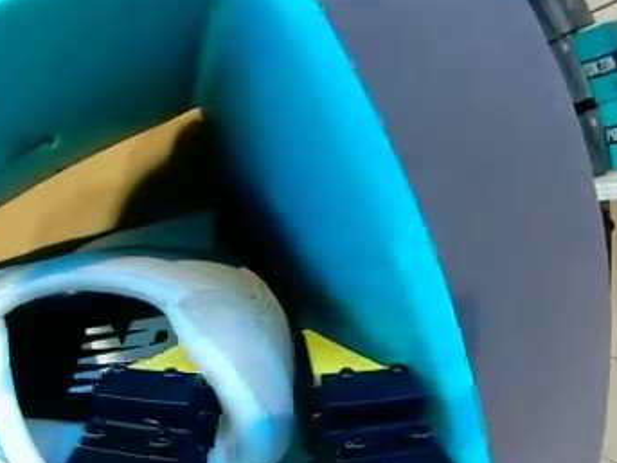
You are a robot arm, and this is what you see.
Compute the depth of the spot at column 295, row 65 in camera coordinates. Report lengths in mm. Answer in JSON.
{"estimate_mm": 64}
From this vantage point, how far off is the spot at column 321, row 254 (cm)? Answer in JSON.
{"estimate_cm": 10.7}
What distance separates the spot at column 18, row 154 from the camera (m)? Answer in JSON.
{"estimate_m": 0.108}
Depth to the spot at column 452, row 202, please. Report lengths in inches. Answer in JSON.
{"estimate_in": 9.5}
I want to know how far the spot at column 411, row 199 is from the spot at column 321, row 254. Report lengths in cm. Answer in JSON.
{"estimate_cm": 4.5}
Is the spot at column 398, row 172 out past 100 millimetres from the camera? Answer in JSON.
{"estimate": false}
